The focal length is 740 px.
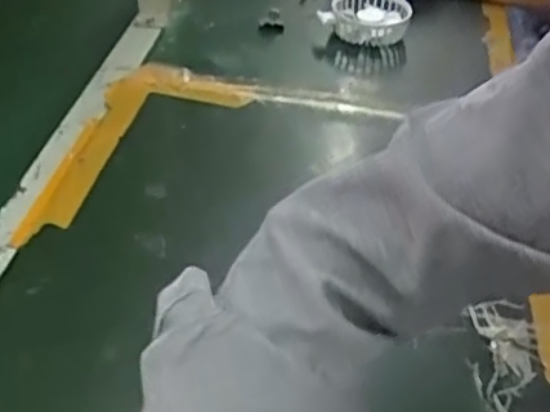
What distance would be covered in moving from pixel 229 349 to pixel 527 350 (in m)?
0.27

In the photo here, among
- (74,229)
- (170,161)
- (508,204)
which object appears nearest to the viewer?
(508,204)

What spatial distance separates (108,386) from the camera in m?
0.46

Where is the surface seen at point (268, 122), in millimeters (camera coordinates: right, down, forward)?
(-6, -81, 719)

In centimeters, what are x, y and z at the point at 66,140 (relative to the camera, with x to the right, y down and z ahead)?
(-19.0, -5.9, 66.9)

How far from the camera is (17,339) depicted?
0.48 metres

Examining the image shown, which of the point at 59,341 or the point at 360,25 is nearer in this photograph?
the point at 59,341

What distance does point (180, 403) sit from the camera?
1.052 feet

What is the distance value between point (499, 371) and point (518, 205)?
0.21 metres

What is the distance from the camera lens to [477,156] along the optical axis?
1.070 feet

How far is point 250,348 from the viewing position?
32.2cm

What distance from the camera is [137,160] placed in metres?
0.64

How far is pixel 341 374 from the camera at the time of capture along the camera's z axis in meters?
0.33

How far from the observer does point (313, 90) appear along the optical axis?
751 mm

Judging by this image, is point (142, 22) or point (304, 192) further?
point (142, 22)

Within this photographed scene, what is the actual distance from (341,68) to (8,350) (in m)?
0.47

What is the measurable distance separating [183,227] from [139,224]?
34 mm

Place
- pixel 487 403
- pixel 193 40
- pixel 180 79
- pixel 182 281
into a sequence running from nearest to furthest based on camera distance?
1. pixel 182 281
2. pixel 487 403
3. pixel 180 79
4. pixel 193 40

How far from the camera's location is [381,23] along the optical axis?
32.57 inches

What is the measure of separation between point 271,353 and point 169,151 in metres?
0.36

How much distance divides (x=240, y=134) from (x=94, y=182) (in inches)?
5.95

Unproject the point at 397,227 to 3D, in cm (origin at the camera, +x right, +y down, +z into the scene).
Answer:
(5.4, 0.9, 33.3)

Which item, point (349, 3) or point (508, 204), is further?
point (349, 3)
